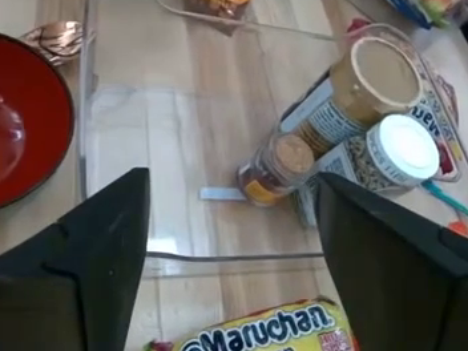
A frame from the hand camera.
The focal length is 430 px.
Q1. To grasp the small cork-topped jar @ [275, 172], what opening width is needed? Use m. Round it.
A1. It's about 0.04 m across.

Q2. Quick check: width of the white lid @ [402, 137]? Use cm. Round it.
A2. 4 cm wide.

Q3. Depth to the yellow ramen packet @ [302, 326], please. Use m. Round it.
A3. Roughly 0.26 m from the viewpoint.

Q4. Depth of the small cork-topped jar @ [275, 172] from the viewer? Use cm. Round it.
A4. The camera is 30 cm from the small cork-topped jar @ [275, 172].

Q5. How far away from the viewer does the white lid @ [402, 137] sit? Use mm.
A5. Its depth is about 270 mm.

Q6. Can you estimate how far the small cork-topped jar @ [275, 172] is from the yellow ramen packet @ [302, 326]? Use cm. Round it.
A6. 10 cm or so.

